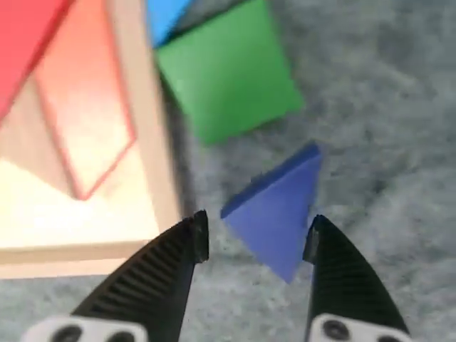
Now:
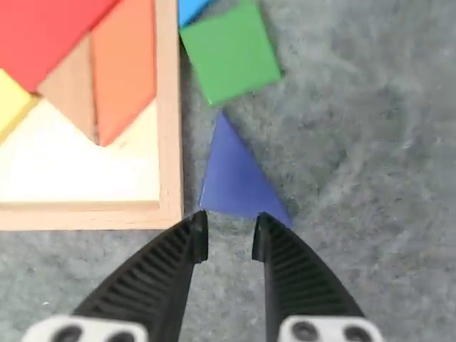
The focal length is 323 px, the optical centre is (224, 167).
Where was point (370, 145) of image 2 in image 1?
[419, 171]
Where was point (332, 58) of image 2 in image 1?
[378, 66]
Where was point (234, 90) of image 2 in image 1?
[237, 126]
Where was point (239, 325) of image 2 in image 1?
[258, 332]
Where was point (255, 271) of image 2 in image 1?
[273, 292]
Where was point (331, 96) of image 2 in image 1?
[372, 116]
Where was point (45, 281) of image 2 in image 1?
[59, 305]
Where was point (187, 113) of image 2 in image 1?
[180, 147]
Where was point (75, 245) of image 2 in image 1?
[80, 277]
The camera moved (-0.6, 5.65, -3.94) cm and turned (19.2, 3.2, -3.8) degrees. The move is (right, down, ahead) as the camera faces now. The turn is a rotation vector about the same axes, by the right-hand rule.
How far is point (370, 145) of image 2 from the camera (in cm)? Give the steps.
Same point in image 1: (419, 171)
Lens distortion: small
Corrected for the turn = (419, 171) rotated by (-19.2, -3.2, 3.8) degrees = (403, 295)
Shift in y = 295 - 145 = 150 px
Pixels from centre = 295 - 167 = 128 px
Depth = (focal length * move down - pixels from centre * move ahead) / shift = (323 * 5.65 - 128 * (-3.94)) / 150 = (1824.95 - (-504.32)) / 150 = 2329.27 / 150 = 15.5 cm
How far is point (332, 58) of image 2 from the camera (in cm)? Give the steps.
Same point in image 1: (378, 66)
Lens distortion: small
Corrected for the turn = (378, 66) rotated by (-19.2, -3.2, 3.8) degrees = (353, 187)
Shift in y = 187 - 58 = 129 px
Pixels from centre = 187 - 167 = 20 px
Depth = (focal length * move down - pixels from centre * move ahead) / shift = (323 * 5.65 - 20 * (-3.94)) / 129 = (1824.95 - (-78.8)) / 129 = 1903.75 / 129 = 14.8 cm
